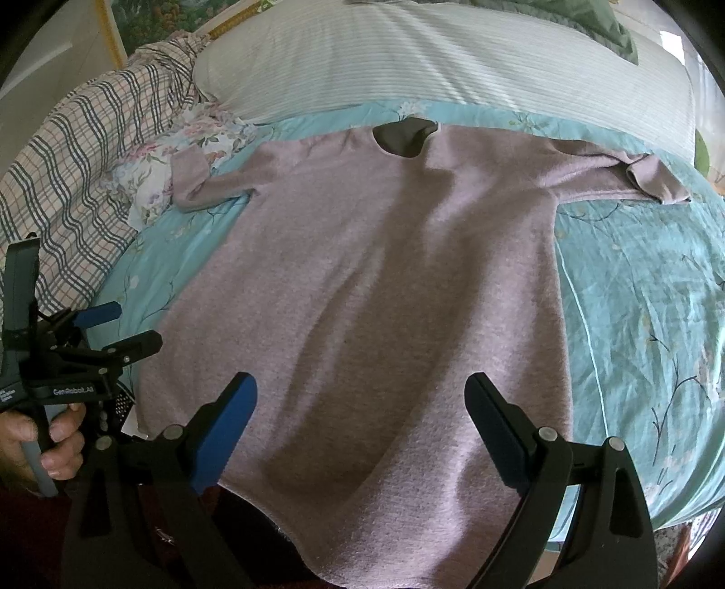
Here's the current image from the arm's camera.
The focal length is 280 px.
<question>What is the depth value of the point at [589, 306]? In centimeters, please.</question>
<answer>17.1 centimeters.</answer>
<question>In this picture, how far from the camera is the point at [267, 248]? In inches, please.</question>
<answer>12.0 inches.</answer>
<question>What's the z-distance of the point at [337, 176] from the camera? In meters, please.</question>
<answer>0.377 meters.</answer>
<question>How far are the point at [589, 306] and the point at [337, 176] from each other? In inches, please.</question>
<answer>13.9 inches.</answer>
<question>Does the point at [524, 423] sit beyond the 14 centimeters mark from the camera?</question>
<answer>Nope.</answer>
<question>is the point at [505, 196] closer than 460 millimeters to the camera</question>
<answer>Yep.</answer>
